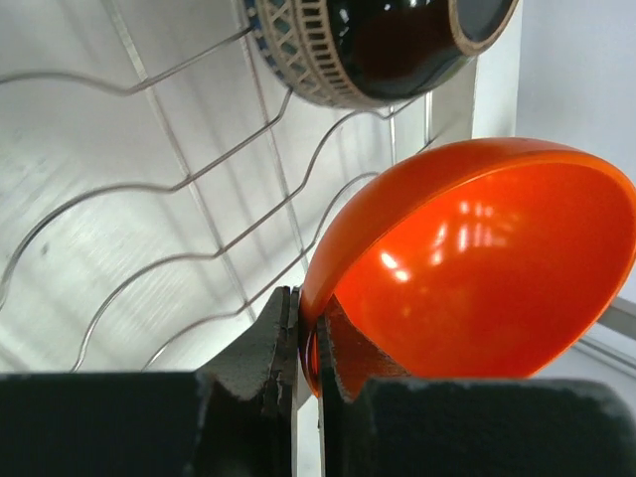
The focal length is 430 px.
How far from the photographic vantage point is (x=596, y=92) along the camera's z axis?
460 millimetres

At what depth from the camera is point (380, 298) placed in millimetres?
172

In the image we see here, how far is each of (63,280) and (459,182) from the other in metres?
0.17

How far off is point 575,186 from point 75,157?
182mm

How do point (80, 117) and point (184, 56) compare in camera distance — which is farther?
point (184, 56)

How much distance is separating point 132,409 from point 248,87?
0.21 metres

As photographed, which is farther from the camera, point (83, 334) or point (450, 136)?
point (450, 136)

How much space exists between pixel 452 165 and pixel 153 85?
0.14 meters

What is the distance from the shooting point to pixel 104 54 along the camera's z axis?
16.7 cm

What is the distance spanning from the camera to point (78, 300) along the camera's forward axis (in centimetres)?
19.6

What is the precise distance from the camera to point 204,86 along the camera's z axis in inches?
8.04

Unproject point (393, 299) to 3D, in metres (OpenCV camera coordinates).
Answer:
(0.030, 0.025, 0.174)

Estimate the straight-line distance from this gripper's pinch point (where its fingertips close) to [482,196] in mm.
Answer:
72

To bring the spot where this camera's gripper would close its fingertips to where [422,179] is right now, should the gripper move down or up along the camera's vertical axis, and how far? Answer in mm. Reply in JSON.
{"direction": "up", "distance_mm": 35}

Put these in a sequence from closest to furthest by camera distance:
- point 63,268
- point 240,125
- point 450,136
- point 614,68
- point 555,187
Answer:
point 555,187
point 63,268
point 240,125
point 450,136
point 614,68

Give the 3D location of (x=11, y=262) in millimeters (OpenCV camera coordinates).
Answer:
(-122, 10, 169)

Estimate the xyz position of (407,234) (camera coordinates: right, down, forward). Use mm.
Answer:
(35, -2, 167)

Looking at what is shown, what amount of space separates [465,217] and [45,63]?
0.537ft

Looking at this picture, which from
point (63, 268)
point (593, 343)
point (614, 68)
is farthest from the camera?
point (593, 343)

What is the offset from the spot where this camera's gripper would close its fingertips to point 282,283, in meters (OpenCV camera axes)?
(-0.022, 0.012, 0.157)

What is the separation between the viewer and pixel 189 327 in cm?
25.5

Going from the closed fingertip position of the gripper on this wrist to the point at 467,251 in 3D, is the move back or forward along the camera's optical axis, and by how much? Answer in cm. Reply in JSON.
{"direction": "forward", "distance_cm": 2.2}

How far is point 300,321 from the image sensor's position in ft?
0.37

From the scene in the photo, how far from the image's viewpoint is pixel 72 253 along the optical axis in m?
0.19

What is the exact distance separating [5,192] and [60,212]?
0.02 meters

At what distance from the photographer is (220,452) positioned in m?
0.04

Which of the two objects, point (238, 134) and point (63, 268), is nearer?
point (63, 268)
